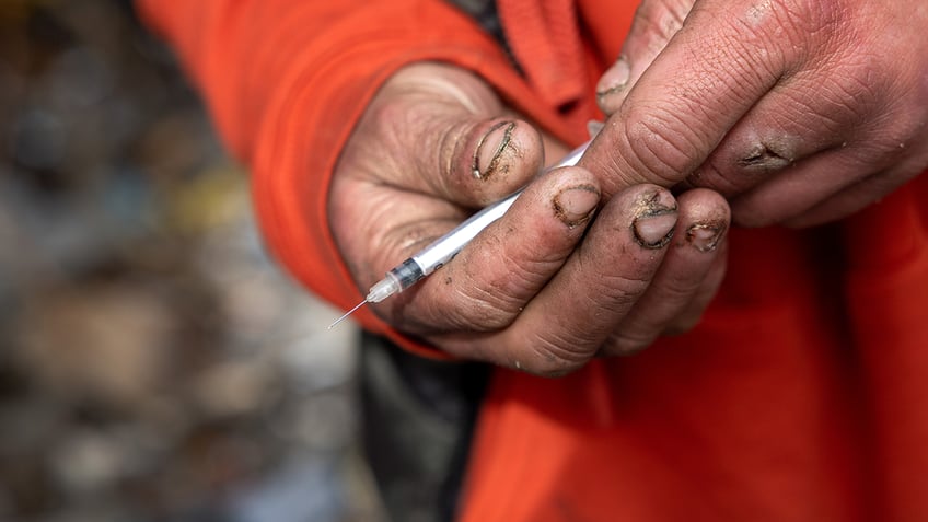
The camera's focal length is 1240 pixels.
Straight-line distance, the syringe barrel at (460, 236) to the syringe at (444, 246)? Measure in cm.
~0.5 cm

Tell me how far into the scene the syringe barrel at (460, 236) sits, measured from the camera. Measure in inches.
13.3 in or so.

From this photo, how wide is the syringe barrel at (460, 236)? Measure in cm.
roughly 0.5 cm

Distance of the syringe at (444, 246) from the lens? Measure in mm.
Close to 338 mm.

